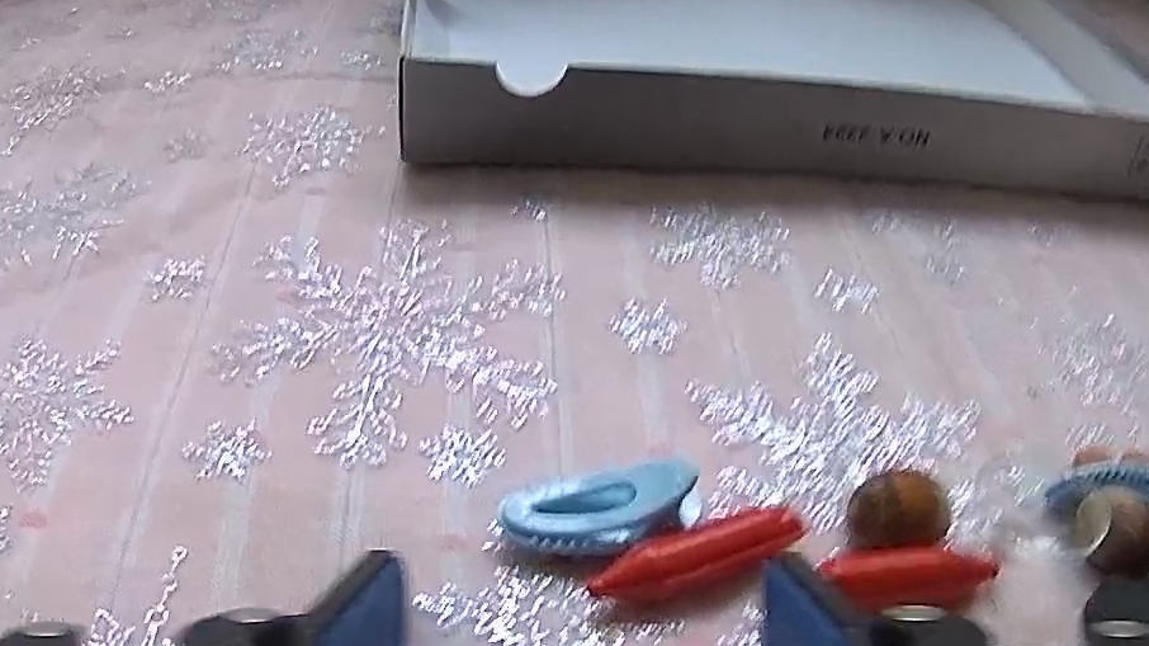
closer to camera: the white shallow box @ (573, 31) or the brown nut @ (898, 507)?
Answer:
the brown nut
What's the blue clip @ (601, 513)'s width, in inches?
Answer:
0.7 in
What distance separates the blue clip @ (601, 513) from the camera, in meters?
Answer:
0.178 m
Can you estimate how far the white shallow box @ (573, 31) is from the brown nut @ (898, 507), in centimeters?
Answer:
25.8 cm
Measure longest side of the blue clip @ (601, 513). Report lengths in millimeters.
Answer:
36 mm
